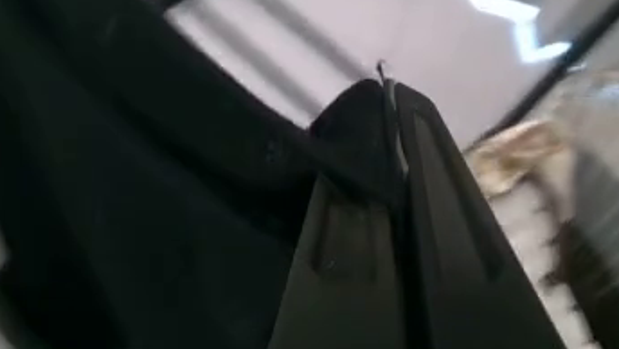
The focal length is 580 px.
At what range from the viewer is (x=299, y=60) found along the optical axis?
126.5cm

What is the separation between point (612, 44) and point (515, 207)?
2.677 ft

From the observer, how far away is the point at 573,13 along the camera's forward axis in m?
1.32

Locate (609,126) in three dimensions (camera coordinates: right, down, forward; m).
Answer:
(0.472, -0.075, 0.890)

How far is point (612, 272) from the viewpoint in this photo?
1003 mm

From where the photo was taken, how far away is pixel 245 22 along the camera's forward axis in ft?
4.19

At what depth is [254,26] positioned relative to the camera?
1.28 metres

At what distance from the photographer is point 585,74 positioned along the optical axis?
82.4cm

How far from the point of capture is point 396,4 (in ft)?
4.58

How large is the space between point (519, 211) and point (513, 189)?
2.7 cm

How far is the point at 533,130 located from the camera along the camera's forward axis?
2.222 ft

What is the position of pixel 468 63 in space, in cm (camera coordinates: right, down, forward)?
(38.3, -26.5, 136.1)

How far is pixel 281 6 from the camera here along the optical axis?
131.8 centimetres

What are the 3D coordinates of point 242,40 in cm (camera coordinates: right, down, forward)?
(-14.5, -29.4, 125.7)
